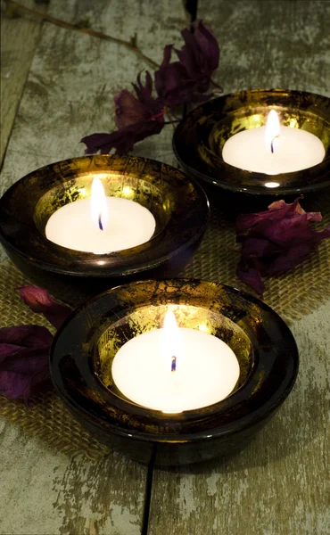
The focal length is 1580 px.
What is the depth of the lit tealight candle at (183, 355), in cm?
45.9
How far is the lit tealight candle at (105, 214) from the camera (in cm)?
51.8
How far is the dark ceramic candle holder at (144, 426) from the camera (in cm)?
44.8
